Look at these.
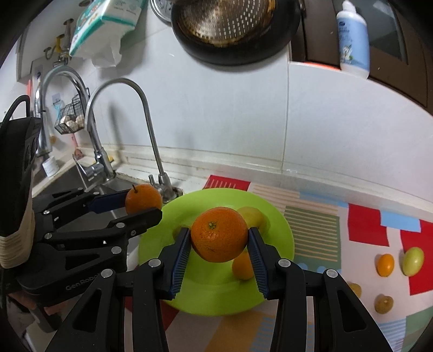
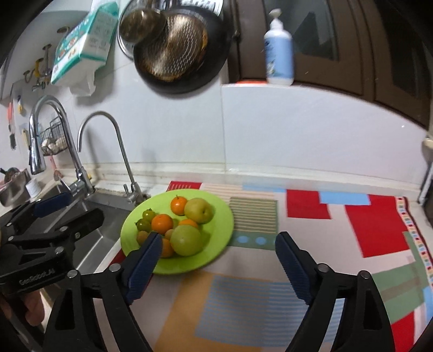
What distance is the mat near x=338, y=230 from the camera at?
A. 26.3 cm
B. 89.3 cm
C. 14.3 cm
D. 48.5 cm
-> A
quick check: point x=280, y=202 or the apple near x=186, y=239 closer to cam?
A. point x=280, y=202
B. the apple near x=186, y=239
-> B
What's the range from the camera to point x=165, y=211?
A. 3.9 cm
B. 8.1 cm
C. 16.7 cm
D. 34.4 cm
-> D
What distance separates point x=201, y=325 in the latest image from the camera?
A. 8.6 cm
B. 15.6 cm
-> B
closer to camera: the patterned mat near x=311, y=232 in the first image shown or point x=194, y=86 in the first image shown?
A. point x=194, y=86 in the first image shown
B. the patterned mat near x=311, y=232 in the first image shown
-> B
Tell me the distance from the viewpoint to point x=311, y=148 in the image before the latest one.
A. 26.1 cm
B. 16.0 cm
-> A
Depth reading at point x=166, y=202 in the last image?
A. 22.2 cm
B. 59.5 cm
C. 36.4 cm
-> C
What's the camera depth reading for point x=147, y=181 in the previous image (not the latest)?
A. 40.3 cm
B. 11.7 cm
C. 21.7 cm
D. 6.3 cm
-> A
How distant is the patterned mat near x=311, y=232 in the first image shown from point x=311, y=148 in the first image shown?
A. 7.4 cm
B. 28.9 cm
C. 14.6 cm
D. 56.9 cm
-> C
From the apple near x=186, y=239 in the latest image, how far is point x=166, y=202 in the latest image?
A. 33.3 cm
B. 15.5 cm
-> B
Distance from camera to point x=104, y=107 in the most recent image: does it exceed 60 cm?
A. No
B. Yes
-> A
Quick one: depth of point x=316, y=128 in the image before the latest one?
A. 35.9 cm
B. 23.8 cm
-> B
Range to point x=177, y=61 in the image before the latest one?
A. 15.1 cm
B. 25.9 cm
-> B
